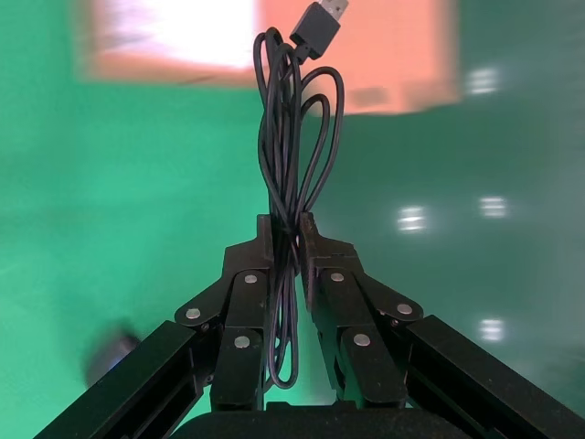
From the lens, pixel 505,327 is about 65cm away.
The depth at pixel 220,19 is 38cm.
In the comparison between pixel 84,190 and pixel 510,292, the closer to the camera is pixel 84,190.
From pixel 84,190 to pixel 220,19 it is 21cm.
Pixel 510,292 and pixel 227,72 are 56cm apart.
The depth at pixel 227,72 is 38cm.
In this image, the depth of pixel 349,58 is roughly 39cm.
In this image, the depth of pixel 350,300 is roughly 10cm.
